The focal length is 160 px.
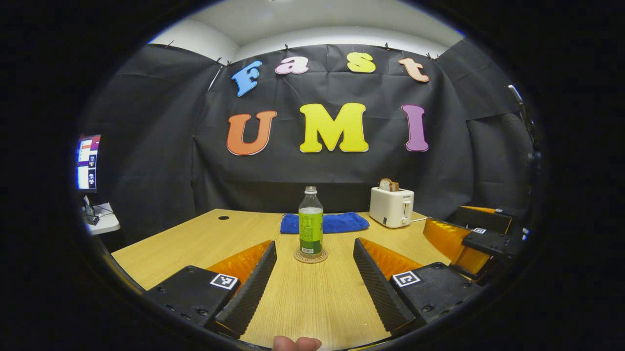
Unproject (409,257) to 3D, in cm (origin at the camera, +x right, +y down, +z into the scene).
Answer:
(24.7, 22.7, 29.4)

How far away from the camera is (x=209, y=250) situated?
31.7 centimetres

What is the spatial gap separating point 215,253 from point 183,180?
0.657 meters

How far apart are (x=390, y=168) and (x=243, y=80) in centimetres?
112.3

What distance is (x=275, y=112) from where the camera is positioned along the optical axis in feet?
2.466

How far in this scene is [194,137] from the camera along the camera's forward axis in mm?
745

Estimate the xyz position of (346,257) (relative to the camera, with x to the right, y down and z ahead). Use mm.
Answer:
(84, 224, 344)

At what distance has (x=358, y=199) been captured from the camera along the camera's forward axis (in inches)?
28.86

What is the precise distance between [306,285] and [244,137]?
0.790m

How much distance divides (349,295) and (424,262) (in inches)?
8.39

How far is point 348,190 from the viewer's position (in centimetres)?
72.9

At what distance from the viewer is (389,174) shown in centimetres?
71.0

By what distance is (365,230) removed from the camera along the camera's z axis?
0.509 m

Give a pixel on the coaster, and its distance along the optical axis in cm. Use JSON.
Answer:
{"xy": [307, 258], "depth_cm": 33.3}

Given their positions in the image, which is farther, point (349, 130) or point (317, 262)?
point (349, 130)

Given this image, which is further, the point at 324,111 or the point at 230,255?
the point at 324,111

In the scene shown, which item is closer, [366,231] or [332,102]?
[366,231]

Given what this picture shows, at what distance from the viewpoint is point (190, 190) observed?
72.0 centimetres
